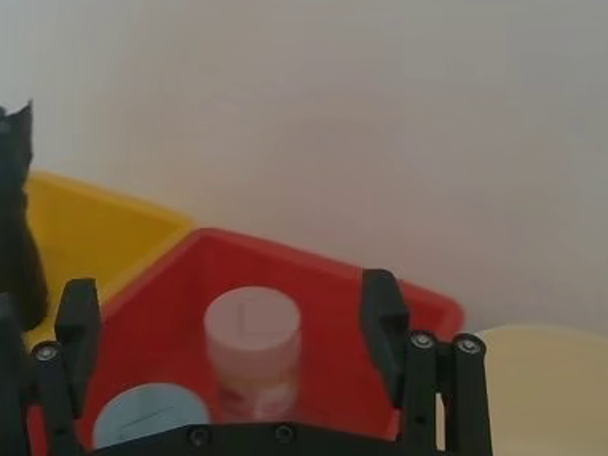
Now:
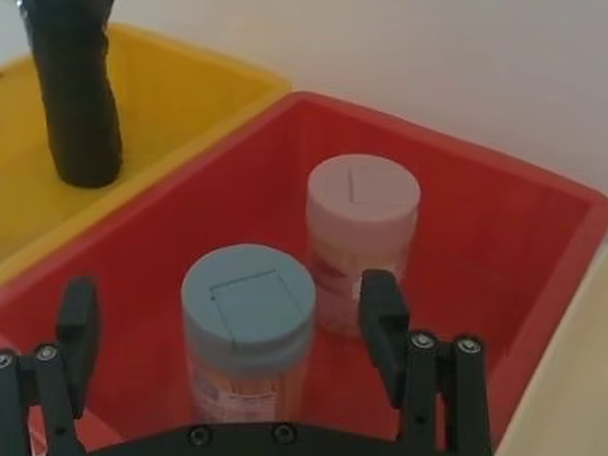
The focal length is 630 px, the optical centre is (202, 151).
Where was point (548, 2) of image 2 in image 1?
[395, 140]
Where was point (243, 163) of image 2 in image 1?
[154, 300]
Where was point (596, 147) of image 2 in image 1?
[452, 256]
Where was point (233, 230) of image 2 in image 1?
[152, 362]
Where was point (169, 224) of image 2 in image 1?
hidden
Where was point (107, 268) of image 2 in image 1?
hidden
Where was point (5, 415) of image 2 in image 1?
on the gripper
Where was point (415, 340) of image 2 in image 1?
on the gripper
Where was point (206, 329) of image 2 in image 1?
out of view
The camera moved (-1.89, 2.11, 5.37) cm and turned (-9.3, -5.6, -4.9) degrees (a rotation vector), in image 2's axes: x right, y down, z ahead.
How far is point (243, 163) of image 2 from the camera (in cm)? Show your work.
Match in image 1: (154, 300)
Lens distortion: small
With the camera's turn undone = (154, 300) rotated by (9.3, 5.6, 4.9) degrees = (208, 193)
Shift in x = 208 - 243 = -35 px
Pixels from centre = 208 - 202 = 6 px
Depth = (focal length × move right - pixels from centre × move ahead) / shift = (630 × (-1.89) - 6 × 5.37) / (-35) = (-1190.7 - 32.22) / (-35) = -1222.92 / (-35) = 34.9 cm
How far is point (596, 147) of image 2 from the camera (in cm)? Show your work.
Match in image 1: (452, 256)
Lens distortion: small
With the camera's turn undone = (452, 256) rotated by (9.3, 5.6, 4.9) degrees = (515, 179)
Shift in x = 515 - 596 = -81 px
Pixels from centre = 515 - 202 = 313 px
Depth = (focal length × move right - pixels from centre × move ahead) / shift = (630 × (-1.89) - 313 × 5.37) / (-81) = (-1190.7 - 1680.81) / (-81) = -2871.51 / (-81) = 35.5 cm
